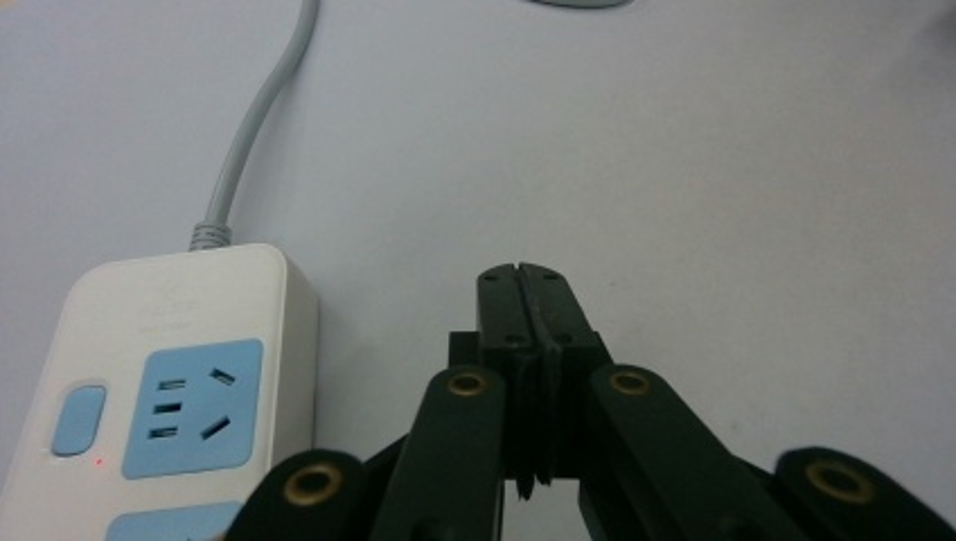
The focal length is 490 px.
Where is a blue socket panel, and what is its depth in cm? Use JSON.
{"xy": [195, 409], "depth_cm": 13.2}
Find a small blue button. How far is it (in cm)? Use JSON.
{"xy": [77, 418], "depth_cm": 13.3}
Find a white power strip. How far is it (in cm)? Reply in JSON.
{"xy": [179, 339], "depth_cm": 14.2}
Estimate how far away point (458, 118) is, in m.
0.215
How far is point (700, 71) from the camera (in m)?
0.220
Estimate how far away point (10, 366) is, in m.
0.175
